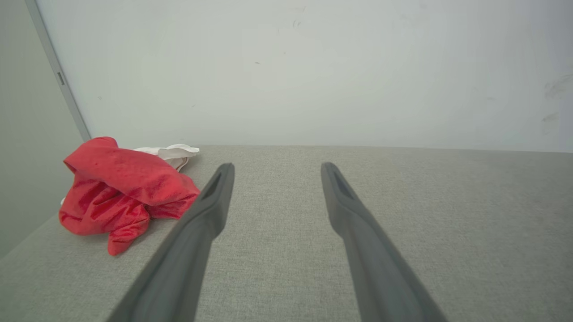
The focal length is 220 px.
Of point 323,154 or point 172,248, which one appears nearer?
point 172,248

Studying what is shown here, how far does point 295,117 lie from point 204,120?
28.1cm

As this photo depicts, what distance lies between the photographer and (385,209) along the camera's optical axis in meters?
0.283

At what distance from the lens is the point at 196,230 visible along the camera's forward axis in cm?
7.1

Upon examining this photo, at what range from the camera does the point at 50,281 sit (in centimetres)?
21.7

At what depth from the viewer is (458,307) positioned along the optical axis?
0.598 feet

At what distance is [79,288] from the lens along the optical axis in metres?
0.211

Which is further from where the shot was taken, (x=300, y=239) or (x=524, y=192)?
(x=524, y=192)

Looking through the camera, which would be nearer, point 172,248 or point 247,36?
point 172,248

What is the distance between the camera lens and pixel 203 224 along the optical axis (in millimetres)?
75

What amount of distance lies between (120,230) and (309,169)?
10.88 inches

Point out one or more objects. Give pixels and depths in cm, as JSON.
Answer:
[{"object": "garment", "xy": [121, 187], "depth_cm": 24.1}]

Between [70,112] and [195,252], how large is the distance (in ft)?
2.967

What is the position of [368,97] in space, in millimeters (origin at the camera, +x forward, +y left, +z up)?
(608, -233, 159)

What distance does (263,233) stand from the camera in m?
0.260

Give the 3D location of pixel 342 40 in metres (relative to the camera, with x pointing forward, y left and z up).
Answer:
(0.549, -0.146, 0.289)

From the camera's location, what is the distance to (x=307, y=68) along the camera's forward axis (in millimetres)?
585

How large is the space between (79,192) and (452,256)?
0.427 metres
